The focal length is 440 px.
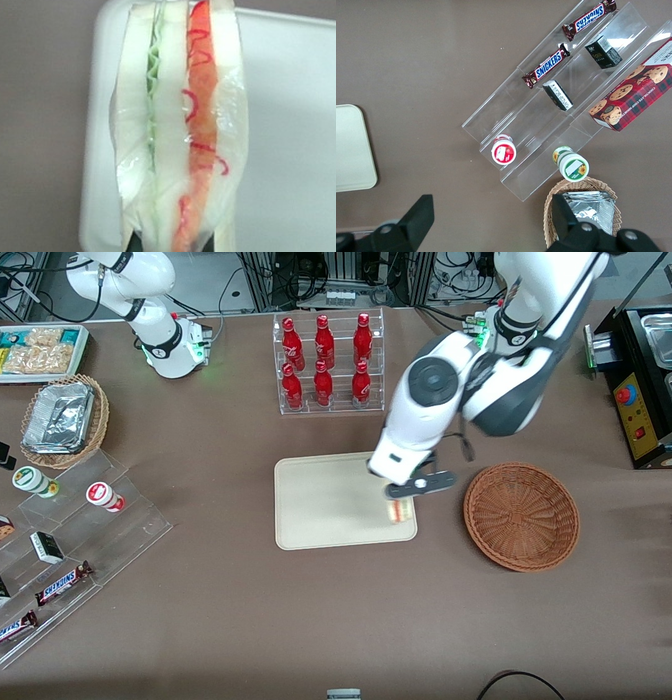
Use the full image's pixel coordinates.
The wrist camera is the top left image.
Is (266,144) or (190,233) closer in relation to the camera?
(190,233)

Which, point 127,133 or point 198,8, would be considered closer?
point 127,133

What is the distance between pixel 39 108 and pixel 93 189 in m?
0.092

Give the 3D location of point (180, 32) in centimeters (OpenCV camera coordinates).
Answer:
(0.6, -4.0, 18.6)

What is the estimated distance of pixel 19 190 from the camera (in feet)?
1.454

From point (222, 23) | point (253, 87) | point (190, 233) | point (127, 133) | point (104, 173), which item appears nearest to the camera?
point (190, 233)

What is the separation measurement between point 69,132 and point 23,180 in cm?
6.7

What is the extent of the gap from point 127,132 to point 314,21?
280mm

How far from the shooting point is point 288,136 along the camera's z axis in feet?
1.346

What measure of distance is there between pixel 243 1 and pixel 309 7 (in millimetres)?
60

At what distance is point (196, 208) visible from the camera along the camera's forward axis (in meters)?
0.142

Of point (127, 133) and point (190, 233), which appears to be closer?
point (190, 233)

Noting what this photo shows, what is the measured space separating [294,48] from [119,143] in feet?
0.905

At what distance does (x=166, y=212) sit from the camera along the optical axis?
0.141 metres

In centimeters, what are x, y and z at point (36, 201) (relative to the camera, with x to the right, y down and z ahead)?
(-12.6, 7.3, 44.6)

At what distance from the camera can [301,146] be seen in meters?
0.412

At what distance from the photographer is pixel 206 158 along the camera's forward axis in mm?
151

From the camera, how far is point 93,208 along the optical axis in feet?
1.445

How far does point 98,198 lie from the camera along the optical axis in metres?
0.437

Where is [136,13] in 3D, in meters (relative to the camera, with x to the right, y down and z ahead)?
(-0.014, -0.051, 0.198)

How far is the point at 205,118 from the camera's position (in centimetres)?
15.9

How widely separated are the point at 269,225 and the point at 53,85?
9.77 inches

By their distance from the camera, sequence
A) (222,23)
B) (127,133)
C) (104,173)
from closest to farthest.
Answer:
(127,133) < (222,23) < (104,173)
